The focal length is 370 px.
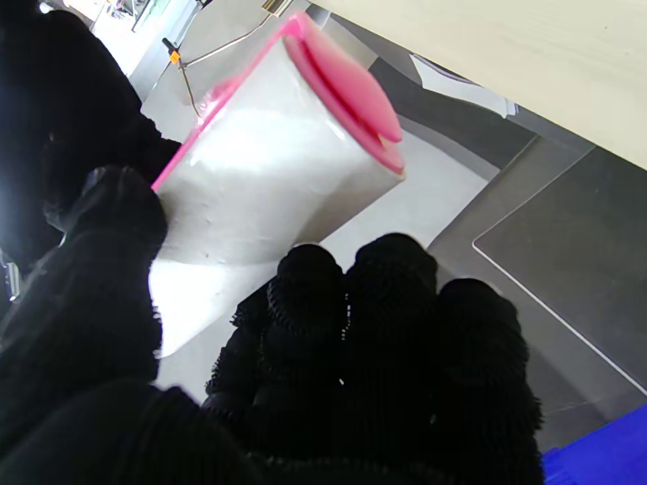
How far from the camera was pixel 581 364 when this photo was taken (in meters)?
0.412

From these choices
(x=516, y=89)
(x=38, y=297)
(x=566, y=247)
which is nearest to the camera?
(x=38, y=297)

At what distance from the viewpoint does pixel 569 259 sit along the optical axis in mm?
454

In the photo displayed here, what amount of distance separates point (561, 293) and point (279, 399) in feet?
1.466

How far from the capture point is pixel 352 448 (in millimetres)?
85

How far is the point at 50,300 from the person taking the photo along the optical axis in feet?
0.193

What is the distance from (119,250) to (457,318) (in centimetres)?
7.6

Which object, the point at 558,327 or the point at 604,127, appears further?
the point at 558,327

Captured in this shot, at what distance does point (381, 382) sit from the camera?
90 mm

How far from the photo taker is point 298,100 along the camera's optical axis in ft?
0.268

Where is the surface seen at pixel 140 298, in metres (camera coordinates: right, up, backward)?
(-0.036, -0.011, -0.069)

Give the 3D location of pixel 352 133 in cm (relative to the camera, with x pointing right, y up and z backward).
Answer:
(0.6, 2.5, -8.6)

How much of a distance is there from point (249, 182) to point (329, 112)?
0.090 ft

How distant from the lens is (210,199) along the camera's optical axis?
99 mm

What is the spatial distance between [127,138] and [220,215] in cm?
13.8

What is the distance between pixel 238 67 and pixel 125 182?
0.851 metres

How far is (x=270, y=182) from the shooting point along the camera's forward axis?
9.5 centimetres

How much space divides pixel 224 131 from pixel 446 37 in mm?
441

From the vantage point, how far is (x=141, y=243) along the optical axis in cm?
7.8

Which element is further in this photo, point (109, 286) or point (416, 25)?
point (416, 25)

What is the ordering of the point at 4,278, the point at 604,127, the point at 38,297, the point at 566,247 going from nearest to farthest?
the point at 38,297 → the point at 604,127 → the point at 566,247 → the point at 4,278

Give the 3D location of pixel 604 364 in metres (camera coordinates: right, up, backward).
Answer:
(0.283, -0.124, -0.404)
